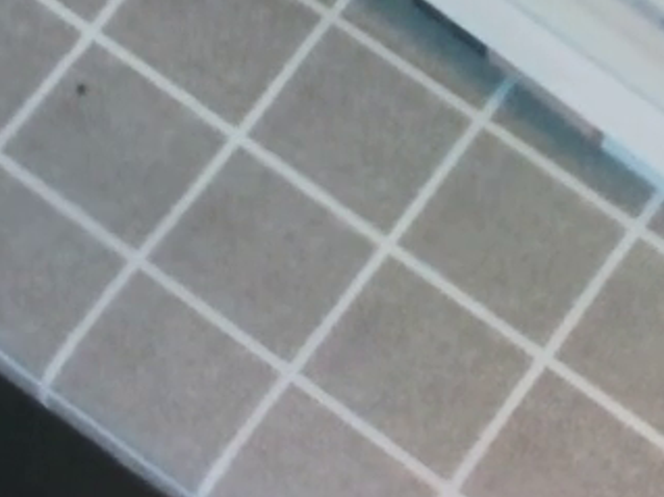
- Guess how far pixel (625, 181) is from the lens.
- About 0.311 m from the camera.
- Guess how far the grid cloth at (302, 225) is from the lens.
- About 0.319 m from the camera.
- Guess how far pixel (323, 302) is from the lens.
- About 0.316 m from the camera.
